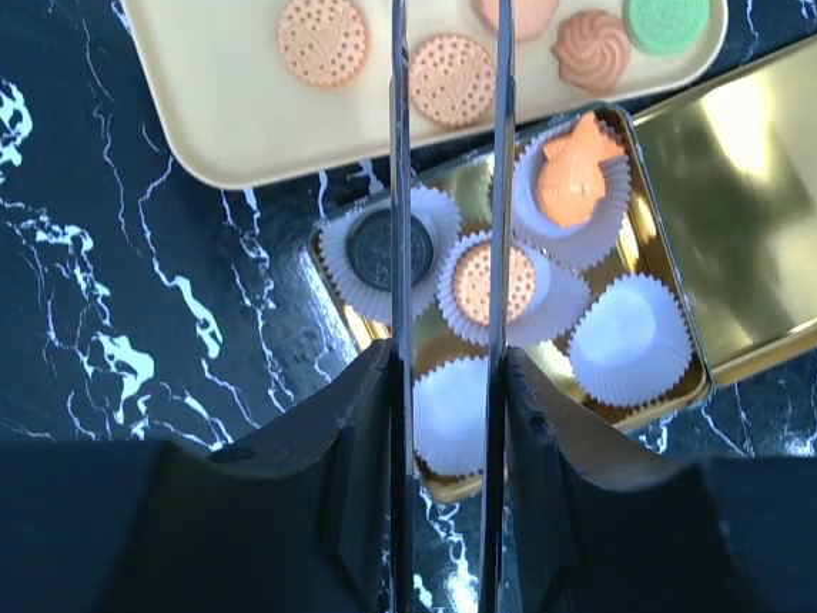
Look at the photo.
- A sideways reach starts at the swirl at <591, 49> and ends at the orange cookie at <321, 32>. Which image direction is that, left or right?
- left
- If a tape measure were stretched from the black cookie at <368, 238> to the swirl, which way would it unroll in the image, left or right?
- right
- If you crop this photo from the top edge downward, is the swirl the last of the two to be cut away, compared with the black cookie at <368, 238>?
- no
